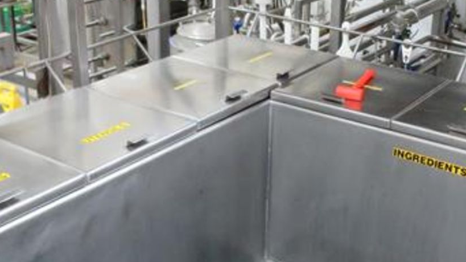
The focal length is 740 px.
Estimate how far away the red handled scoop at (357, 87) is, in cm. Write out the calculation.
Endpoints: (334, 94), (375, 72)
True span ≈ 16.2 cm
Span in pixels = √((375 − 334)² + (94 − 72)²) = 47 px
Distance from the camera = focal length × true span / span in pixels = 740 × 16.2 / 47 = 255.1 cm
